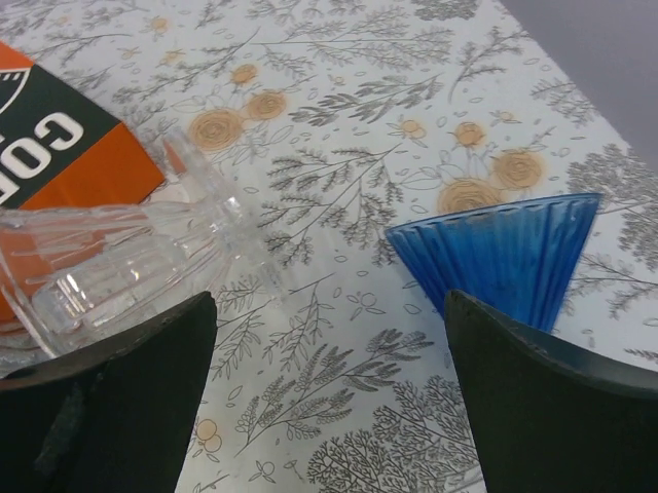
How far away along the pointing direction is the blue fluted cone at (x=498, y=247) from the gripper fingertips (cm)? Round it.
Answer:
3
Fingertips: closer than 8.4 centimeters to the orange box at (x=72, y=153)?
Answer:
No
Which way is the blue fluted cone at (x=498, y=247) from the fingertips, left or right, and how far (cm)? Round it. Positive means right.
Answer:
7
